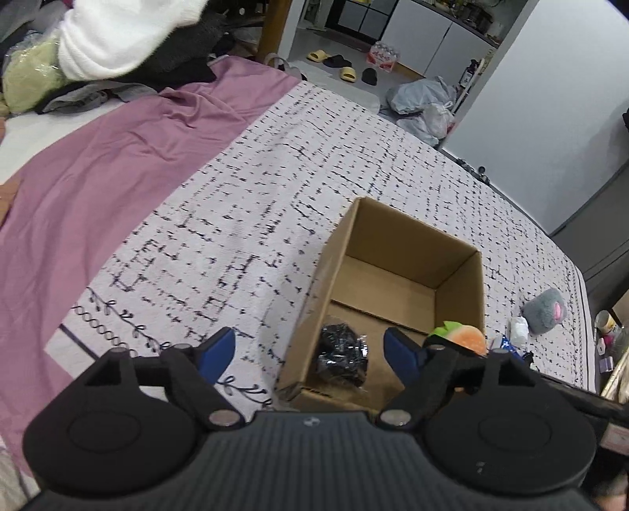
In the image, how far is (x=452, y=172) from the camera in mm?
568

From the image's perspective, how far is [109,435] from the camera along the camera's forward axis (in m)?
0.044

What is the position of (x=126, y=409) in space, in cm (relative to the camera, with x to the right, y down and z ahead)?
(-4.4, 3.5, 5.4)

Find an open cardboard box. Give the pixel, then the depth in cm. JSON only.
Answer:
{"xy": [408, 240], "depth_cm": 31.4}

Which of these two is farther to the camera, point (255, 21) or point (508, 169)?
point (508, 169)

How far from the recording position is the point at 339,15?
2.294 m

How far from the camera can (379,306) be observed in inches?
13.10

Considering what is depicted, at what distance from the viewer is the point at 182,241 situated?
12.53 inches

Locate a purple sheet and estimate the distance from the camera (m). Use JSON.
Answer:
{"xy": [98, 188], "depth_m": 0.318}

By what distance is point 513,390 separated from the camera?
6.0cm

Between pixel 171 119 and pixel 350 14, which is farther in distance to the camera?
pixel 350 14

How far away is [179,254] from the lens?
1.014 ft

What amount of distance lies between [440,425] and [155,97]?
2.042ft

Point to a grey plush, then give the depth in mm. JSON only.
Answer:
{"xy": [544, 308], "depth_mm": 360}

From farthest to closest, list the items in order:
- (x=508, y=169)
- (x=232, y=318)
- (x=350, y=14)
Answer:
(x=350, y=14)
(x=508, y=169)
(x=232, y=318)

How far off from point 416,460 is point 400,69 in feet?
9.253

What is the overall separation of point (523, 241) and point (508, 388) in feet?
2.076

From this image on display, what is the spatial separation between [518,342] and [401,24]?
8.622 ft

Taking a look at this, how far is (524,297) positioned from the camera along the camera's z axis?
1.456 ft

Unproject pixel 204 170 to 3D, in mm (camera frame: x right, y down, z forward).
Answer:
(-155, -137, 397)
